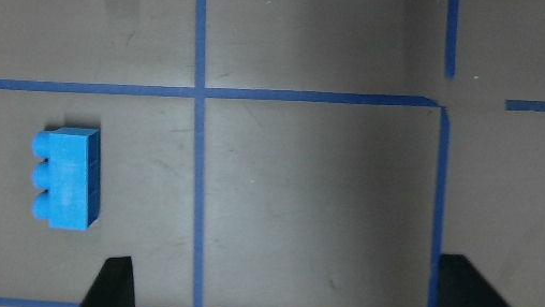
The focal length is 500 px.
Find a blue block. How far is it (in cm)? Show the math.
Pixel: (67, 177)
Edges: (65, 128), (65, 228)
Size in the image = 228 − 128 = 100 px
Actual size ≈ 9.7 cm
Depth = focal length × actual size ÷ size in the image = 500 × 9.7 ÷ 100 = 48.5 cm
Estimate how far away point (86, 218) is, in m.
0.481
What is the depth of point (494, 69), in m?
0.475
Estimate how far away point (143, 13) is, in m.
0.483
